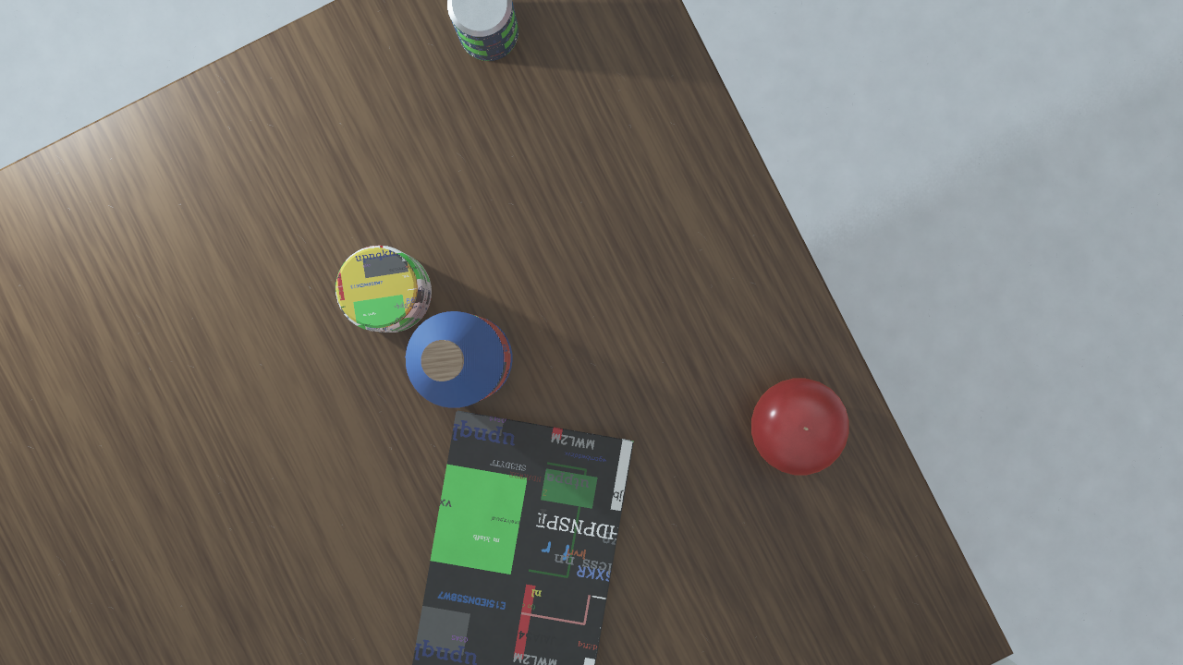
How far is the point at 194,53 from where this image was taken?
241.0cm

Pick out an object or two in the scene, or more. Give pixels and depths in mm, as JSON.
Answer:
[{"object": "jar", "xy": [383, 289], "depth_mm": 1486}, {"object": "bottle", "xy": [457, 359], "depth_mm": 1303}]

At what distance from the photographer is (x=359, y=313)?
1.486 m

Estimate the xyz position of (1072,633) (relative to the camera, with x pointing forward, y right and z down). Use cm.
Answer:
(240.3, 64.0, 40.0)

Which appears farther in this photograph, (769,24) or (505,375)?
(769,24)

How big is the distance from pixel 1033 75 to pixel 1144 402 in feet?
1.509

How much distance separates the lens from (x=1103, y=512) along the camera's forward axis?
240.4 centimetres

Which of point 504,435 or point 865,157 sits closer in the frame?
point 504,435

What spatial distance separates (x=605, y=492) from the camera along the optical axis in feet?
5.195

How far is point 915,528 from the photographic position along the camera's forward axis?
1.603 metres

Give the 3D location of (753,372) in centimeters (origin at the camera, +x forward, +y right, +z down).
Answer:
(160.4, 14.4, 3.6)

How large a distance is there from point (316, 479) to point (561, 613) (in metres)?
0.247

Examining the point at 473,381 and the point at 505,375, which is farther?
the point at 505,375

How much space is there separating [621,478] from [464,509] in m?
0.140

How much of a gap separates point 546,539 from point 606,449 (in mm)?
95

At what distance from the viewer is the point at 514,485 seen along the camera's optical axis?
1.584m

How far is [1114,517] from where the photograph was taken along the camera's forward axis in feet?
7.888

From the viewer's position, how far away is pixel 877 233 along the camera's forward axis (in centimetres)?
240.8
